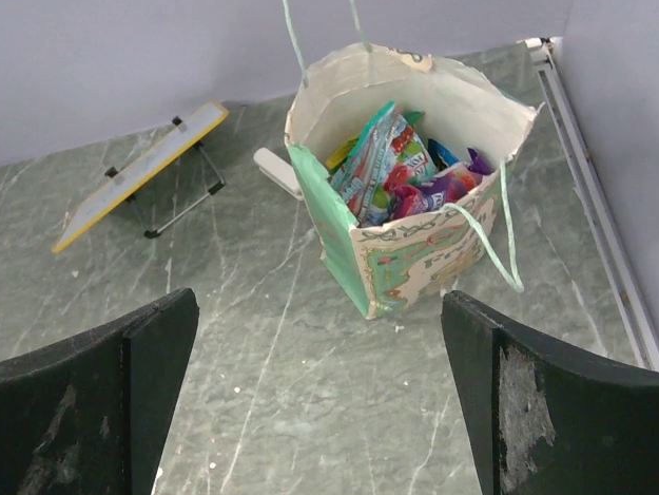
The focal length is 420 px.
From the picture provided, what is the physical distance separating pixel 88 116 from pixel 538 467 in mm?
874

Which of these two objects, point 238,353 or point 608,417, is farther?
point 238,353

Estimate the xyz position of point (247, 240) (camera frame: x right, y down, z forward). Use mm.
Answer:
(-125, -11, 635)

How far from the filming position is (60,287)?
69.0cm

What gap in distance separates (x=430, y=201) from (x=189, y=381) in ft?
1.351

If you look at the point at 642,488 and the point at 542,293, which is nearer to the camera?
the point at 642,488

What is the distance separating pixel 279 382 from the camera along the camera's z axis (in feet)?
1.780

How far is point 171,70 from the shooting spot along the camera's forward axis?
2.213ft

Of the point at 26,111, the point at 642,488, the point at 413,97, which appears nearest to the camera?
the point at 642,488

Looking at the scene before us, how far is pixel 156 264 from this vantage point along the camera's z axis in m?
0.659

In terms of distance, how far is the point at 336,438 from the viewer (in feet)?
1.641

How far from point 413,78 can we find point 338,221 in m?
0.188

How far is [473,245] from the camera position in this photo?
0.435 metres

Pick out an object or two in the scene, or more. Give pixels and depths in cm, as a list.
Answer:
- paper bag (411, 266): 38.3 cm
- snacks (395, 166): 44.8 cm

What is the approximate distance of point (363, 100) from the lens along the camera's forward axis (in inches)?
17.34

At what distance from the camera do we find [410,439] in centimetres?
48.0

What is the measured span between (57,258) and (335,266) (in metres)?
0.501

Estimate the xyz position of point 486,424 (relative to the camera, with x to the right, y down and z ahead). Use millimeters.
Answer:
(42, 47, 108)
